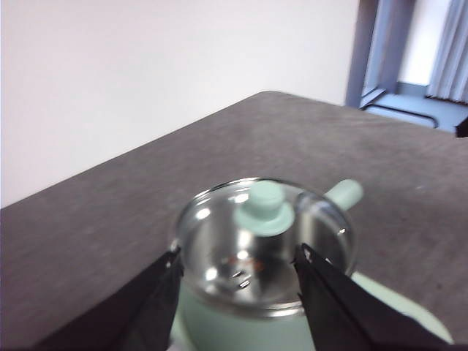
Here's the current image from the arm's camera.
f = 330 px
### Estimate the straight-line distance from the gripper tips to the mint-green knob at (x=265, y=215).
14.8 cm

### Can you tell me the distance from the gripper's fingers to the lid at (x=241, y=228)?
15.6 cm

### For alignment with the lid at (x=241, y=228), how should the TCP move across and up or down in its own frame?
right by 0.1 cm, down by 6.8 cm

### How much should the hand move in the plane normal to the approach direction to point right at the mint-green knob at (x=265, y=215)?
right by 2.0 cm, down by 5.4 cm

